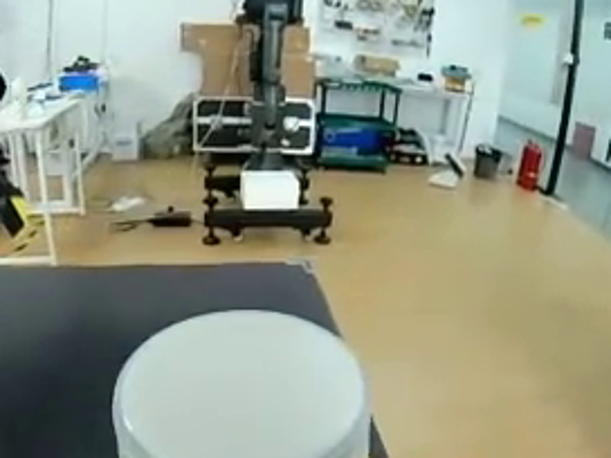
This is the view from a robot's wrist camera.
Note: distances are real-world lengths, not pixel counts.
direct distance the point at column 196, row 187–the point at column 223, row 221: 84.1 centimeters.
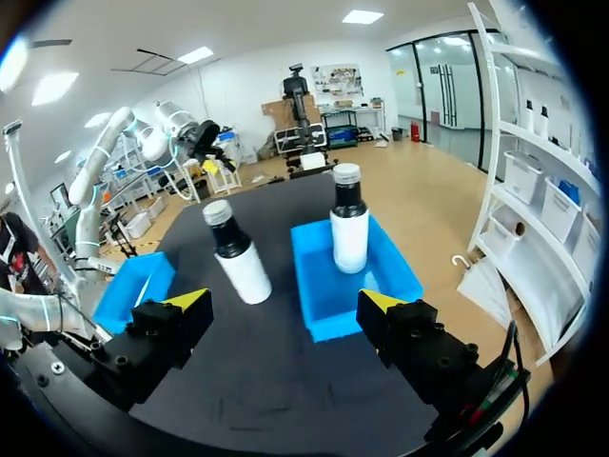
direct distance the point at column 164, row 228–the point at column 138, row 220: 54.0 centimeters.
